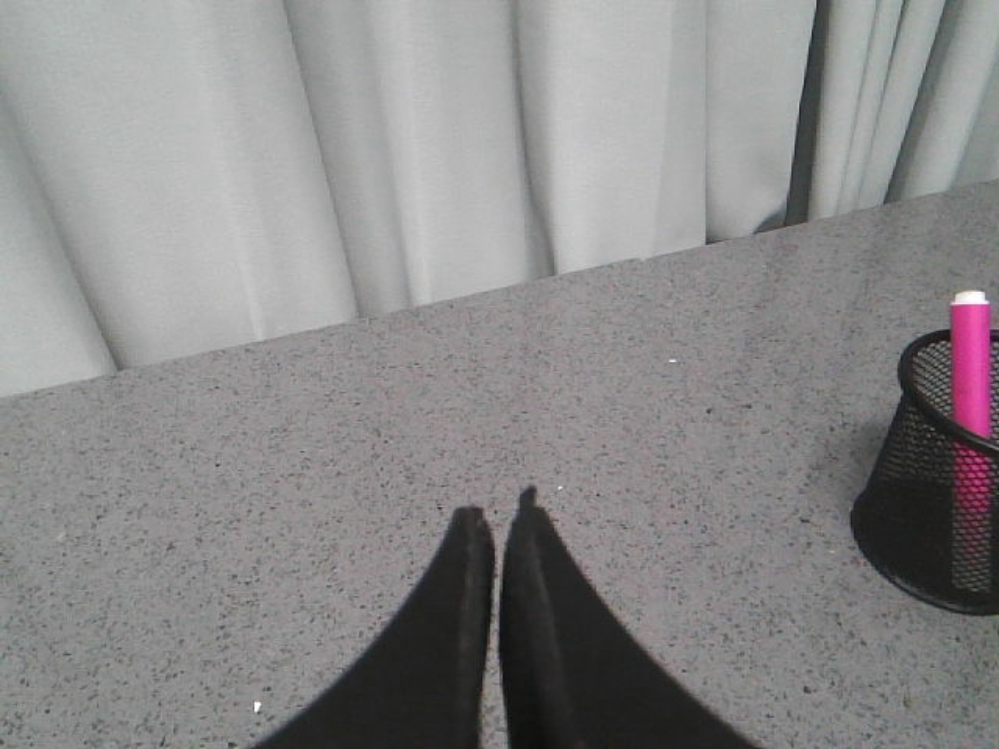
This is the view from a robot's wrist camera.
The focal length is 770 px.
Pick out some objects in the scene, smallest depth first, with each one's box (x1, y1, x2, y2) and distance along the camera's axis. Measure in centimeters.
- pink marker: [951, 290, 993, 591]; 33.5 cm
- black mesh pen holder: [851, 331, 999, 615]; 33.6 cm
- white curtain: [0, 0, 999, 393]; 46.0 cm

